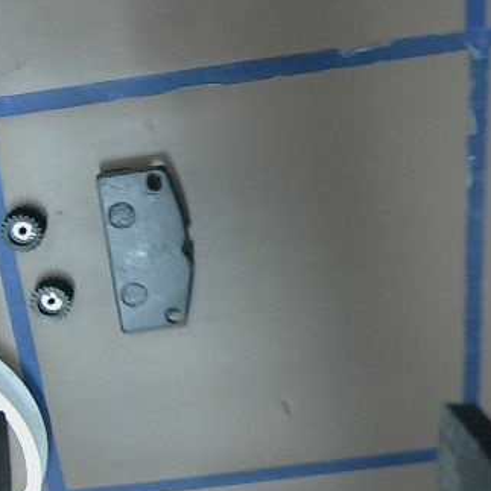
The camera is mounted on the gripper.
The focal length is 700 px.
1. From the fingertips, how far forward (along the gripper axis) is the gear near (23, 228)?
Approximately 197 mm.
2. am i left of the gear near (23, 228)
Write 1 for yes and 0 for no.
0
